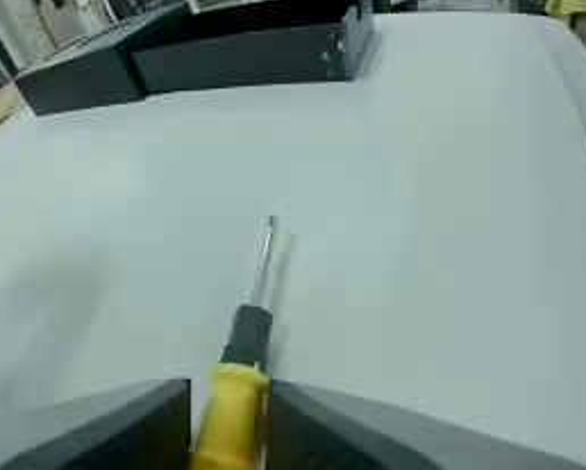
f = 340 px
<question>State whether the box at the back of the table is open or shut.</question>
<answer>The box is open at the top.</answer>
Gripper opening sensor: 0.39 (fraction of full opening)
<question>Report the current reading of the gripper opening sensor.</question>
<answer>The gripper opening sensor reads 0.39 of full opening.</answer>
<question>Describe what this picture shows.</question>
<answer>A yellow and black screwdriver is between the dark jaws of a gripper over a white table, with a black open box at the far side.</answer>
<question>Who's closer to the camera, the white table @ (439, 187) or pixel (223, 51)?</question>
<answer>the white table @ (439, 187)</answer>
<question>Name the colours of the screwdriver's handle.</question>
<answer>Yellow and black</answer>
